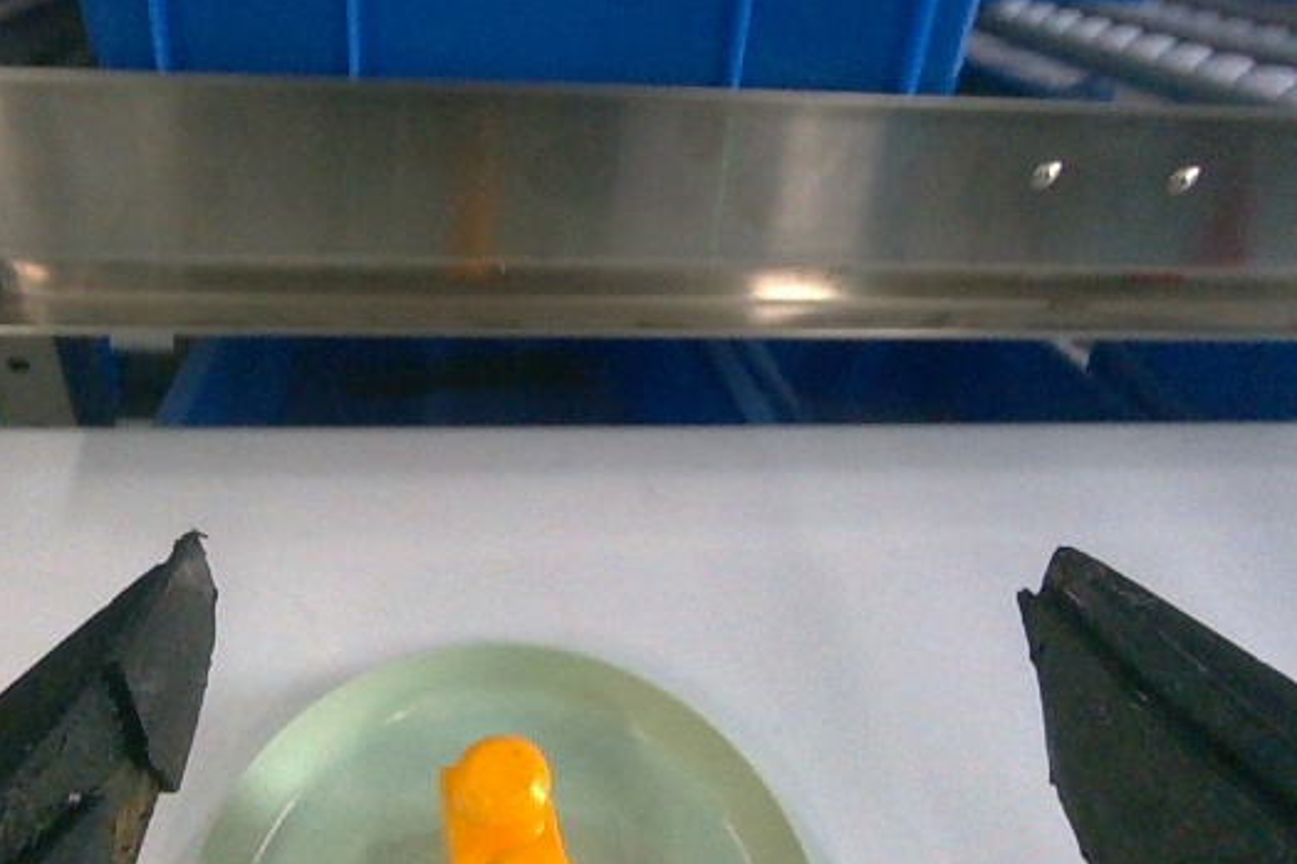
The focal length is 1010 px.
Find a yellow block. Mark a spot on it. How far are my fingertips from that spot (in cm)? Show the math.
Where the fingertips would meet: at (613, 601), depth ≈ 10.0 cm
Yellow block: at (511, 847), depth ≈ 25.6 cm
Ahead = object depth - fingertip depth = 25.6 - 10.0 = 15.6 cm
Right of the fingertips ≈ -1.3 cm
Down from the fingertips ≈ 9.9 cm
Distance = √(ahead² + right² + down²) = √(15.6² + (-1.3)² + 9.9²) = 18.5 cm
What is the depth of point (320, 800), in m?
0.312
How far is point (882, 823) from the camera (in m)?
0.328
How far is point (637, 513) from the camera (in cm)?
43.9
